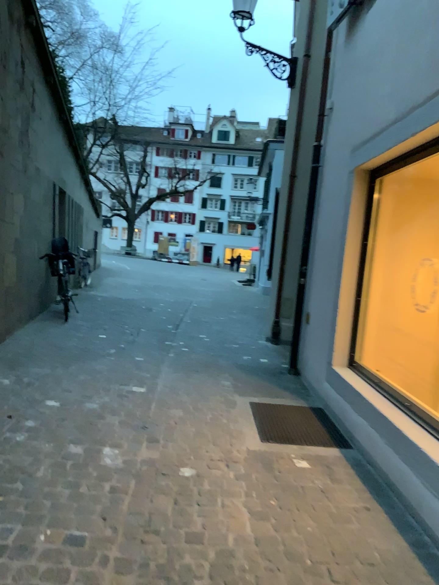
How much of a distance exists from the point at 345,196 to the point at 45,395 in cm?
294

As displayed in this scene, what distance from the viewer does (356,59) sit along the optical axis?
4.08 meters

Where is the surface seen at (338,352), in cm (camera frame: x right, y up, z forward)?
(103, -57, 421)

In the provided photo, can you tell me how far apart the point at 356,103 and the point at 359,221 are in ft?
3.16

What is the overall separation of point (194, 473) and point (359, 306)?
214cm

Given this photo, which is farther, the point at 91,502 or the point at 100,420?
the point at 100,420

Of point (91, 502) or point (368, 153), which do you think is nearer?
point (91, 502)

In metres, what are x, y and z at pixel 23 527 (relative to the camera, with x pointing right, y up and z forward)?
(-0.83, -1.03, 2.07)

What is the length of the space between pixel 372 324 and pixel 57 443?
2.66m

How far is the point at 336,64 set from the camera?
465cm

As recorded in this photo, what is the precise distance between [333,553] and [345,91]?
12.2 feet

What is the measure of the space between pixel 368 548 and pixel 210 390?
2367 millimetres

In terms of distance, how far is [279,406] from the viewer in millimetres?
4109

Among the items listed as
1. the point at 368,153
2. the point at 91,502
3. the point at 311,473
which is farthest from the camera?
the point at 368,153

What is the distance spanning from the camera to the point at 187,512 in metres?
2.33

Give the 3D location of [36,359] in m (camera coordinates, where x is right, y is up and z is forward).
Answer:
(-1.73, -0.69, 4.64)

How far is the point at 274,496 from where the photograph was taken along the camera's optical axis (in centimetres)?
256

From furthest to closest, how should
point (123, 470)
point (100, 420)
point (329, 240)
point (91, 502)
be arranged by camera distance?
1. point (329, 240)
2. point (100, 420)
3. point (123, 470)
4. point (91, 502)

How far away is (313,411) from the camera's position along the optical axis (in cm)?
409

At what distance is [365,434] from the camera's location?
10.2 feet

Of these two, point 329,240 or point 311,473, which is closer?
point 311,473

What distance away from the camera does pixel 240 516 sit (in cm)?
233

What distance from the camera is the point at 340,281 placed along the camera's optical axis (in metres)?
4.16
